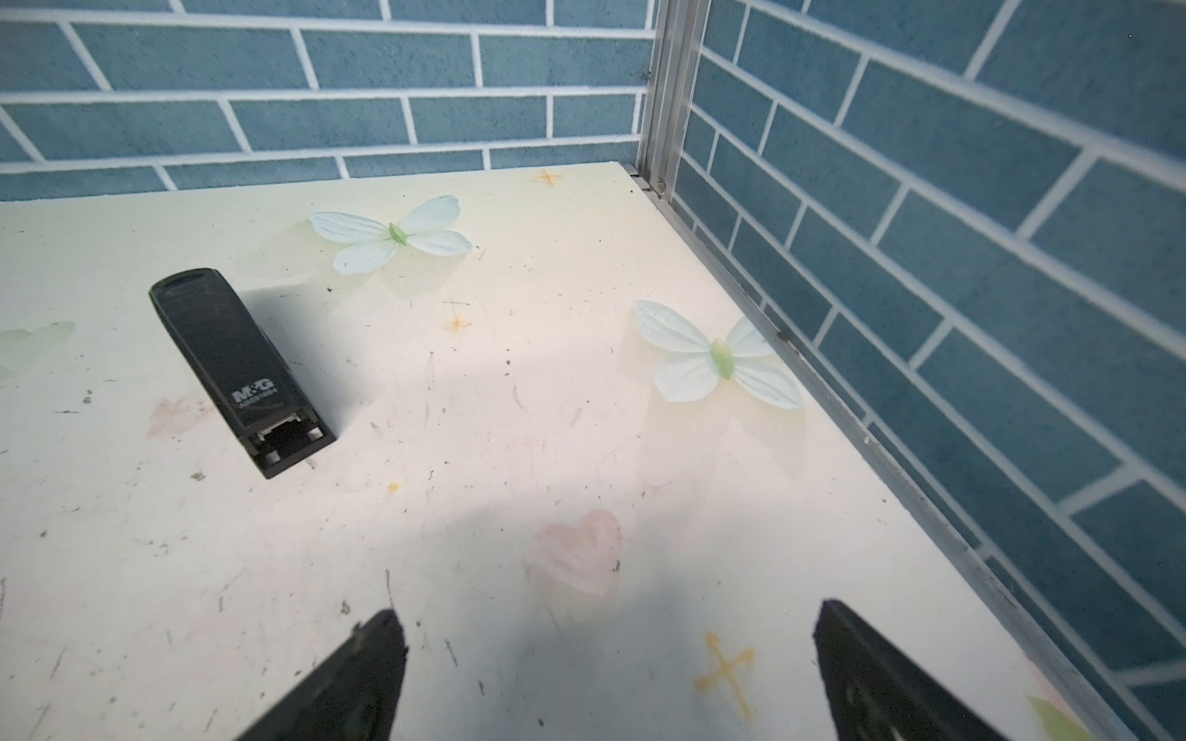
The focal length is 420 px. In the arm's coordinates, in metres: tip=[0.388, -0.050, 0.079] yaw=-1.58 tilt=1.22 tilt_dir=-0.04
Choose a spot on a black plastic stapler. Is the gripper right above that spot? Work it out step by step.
Black plastic stapler: at (236, 366)
Spot straight below the gripper: (585, 684)
Gap right in the picture: about -0.153 m
Gap up in the picture: about 0.095 m
Picture right, in the arm's axes = (cos(yaw), sin(yaw)) = (cos(-1.58), sin(-1.58)) = (-0.009, -1.000)
Picture up, in the arm's axes = (-sin(yaw), cos(yaw)) = (1.000, -0.009)
Move = gap right * picture right + gap up * picture up = -0.153 * (-0.009, -1.000) + 0.095 * (1.000, -0.009) = (0.096, 0.152) m
Goal = tip + move = (0.388, -0.050) + (0.096, 0.152) = (0.484, 0.102) m
Distance to move = sqrt(0.096^2 + 0.152^2) = 0.180 m
Lined up (within 0.02 m)? 0.180 >= 0.02, so no
